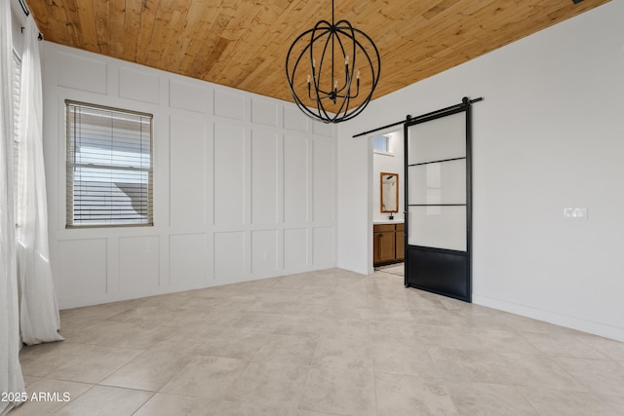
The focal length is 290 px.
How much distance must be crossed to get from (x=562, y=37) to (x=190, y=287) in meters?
5.30

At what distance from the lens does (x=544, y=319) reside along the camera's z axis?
3.07 metres

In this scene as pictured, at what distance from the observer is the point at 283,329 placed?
2.89 metres

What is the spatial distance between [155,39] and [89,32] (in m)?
0.66

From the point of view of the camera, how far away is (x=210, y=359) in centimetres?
232

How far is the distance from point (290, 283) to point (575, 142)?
3.86 m

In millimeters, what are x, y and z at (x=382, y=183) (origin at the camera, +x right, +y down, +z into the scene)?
(1587, -547, 6574)

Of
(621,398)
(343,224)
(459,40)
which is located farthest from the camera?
(343,224)

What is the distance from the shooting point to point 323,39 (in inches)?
125

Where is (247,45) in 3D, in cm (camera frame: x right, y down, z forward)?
(-75, -187, 337)

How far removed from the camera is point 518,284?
3.30 m

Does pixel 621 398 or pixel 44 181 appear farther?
pixel 44 181

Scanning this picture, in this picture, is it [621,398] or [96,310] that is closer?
[621,398]

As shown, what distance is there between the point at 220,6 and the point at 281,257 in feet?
12.0

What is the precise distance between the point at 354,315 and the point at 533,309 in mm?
1933

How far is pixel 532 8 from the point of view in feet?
8.89

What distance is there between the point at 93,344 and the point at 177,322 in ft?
2.33

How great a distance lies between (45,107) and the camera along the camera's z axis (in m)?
3.34

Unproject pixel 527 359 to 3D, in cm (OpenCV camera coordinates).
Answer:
(171, 120, 231)

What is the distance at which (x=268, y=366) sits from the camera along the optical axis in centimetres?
223

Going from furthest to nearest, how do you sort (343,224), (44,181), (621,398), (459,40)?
(343,224) > (459,40) > (44,181) > (621,398)

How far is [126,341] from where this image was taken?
2.63 metres
